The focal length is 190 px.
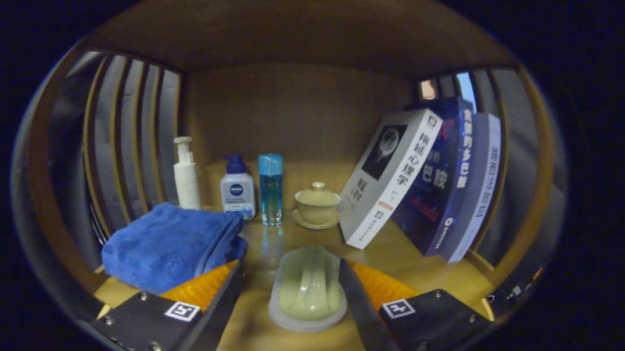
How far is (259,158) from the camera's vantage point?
287mm

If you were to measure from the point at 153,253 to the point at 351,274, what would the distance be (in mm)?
185

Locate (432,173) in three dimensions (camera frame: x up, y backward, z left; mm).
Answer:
(9, -248, -182)

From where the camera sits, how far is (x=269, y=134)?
36.2 centimetres

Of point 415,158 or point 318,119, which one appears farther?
point 318,119

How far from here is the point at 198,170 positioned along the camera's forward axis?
0.356 m

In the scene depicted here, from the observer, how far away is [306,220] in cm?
30.9

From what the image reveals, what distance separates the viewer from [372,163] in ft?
1.070

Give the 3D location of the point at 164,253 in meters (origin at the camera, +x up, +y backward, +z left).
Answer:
(-0.084, -0.127, 0.142)

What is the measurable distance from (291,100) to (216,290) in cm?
36.8

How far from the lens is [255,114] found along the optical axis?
1.143 feet

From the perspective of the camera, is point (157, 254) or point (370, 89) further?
point (370, 89)

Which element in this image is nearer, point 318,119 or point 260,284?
point 260,284

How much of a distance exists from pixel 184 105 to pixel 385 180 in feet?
1.358

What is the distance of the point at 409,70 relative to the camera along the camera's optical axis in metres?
0.304

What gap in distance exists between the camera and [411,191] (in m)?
0.306

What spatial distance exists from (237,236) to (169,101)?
12.79 inches

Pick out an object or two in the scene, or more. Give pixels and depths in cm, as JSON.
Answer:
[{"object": "wooden countertop", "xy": [439, 269], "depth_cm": 19.6}, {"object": "whitish dish", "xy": [308, 289], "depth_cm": 12.6}, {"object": "saucer", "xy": [309, 225], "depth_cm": 30.3}]
